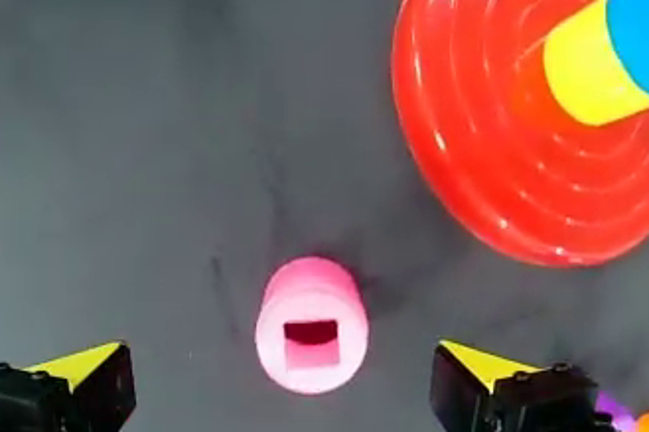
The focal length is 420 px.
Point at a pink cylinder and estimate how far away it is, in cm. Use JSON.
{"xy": [312, 320], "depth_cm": 12.1}
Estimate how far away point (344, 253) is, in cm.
17.4
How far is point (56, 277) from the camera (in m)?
0.18
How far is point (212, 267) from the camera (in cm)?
17.6
